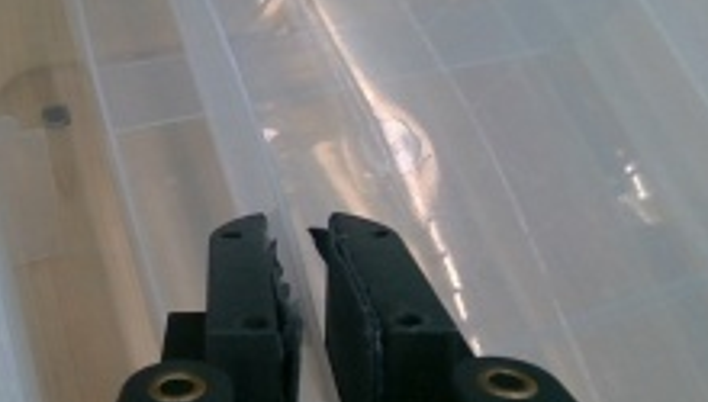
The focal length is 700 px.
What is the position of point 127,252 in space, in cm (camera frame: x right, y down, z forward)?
(-9.3, 2.1, 27.8)

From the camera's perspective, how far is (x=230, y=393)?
65 mm

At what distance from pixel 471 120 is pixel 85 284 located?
159 millimetres

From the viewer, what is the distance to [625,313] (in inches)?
8.46

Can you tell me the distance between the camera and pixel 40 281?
0.261m

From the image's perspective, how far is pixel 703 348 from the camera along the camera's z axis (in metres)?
0.214

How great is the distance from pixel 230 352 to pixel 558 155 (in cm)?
17.8

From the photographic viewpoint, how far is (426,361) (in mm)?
76

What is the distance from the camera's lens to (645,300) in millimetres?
217

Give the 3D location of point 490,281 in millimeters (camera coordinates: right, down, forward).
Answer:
(39, 24, 214)

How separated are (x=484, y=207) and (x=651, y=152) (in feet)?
0.182

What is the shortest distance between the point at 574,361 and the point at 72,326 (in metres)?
0.177

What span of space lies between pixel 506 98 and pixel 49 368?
0.619ft

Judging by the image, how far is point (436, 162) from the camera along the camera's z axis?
8.83 inches

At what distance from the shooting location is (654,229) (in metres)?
0.224

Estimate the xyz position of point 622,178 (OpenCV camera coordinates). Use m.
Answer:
(0.081, -0.007, 0.230)

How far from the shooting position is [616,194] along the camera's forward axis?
228mm
